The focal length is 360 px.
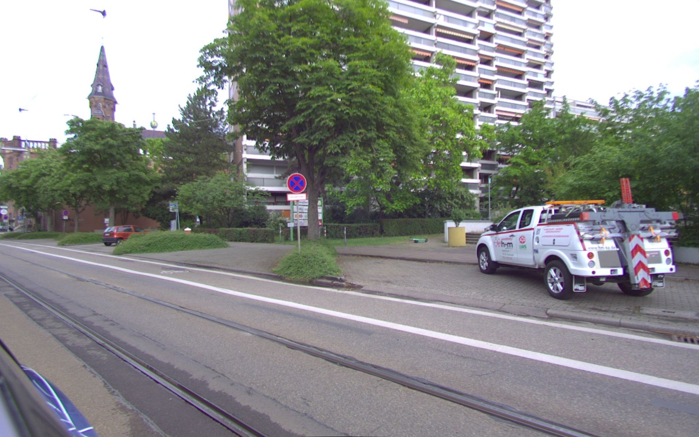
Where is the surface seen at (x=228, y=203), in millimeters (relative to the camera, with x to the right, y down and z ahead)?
(-8812, -1057, 27595)

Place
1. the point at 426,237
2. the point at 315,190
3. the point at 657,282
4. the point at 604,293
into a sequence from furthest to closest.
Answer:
the point at 426,237 → the point at 315,190 → the point at 604,293 → the point at 657,282

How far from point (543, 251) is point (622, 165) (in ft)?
20.8

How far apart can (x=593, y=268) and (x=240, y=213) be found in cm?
2694

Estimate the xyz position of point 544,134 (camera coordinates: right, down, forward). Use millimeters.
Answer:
(22760, -9171, 41336)

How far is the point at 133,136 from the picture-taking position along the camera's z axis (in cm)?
3198

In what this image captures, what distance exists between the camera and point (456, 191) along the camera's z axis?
1120 inches

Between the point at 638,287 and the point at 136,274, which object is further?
the point at 136,274

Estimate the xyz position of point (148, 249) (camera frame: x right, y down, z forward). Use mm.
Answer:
(-10614, 1685, 19726)

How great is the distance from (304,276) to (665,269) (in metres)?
7.71

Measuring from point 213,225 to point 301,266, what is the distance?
2622 cm

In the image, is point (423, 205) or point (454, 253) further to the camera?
point (423, 205)

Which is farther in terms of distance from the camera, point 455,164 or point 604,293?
point 455,164

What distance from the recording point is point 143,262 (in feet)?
53.4

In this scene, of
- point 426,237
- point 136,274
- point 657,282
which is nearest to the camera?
point 657,282

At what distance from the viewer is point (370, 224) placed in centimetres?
2802

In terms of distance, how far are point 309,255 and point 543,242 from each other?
6.12m

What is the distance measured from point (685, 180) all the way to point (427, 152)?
7.64m

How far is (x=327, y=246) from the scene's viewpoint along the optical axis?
1437 cm

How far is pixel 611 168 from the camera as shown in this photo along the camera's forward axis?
1133 centimetres

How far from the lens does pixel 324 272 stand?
991cm

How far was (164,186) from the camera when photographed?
3433 cm

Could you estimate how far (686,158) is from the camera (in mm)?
9760
